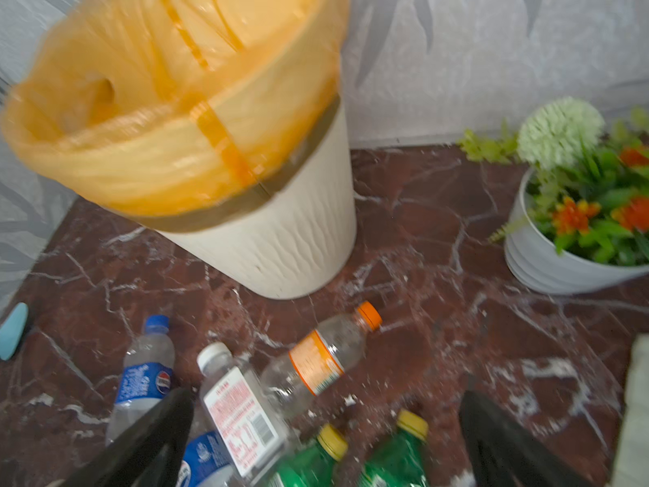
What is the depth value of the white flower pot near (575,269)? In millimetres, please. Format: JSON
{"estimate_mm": 252}

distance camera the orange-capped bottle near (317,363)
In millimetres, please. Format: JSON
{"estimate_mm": 305}

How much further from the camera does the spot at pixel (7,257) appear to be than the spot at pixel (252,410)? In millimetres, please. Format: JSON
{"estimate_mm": 285}

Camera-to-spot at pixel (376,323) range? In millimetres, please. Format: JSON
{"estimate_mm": 335}

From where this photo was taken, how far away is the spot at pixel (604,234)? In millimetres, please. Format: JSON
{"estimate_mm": 227}

